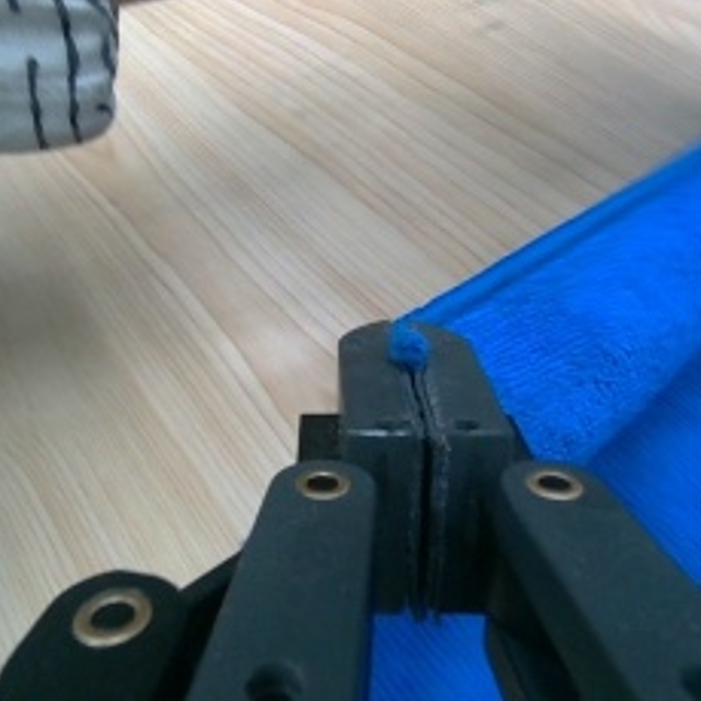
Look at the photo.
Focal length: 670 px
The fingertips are 6.2 cm off the table.
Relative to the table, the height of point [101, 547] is 0.0 cm.
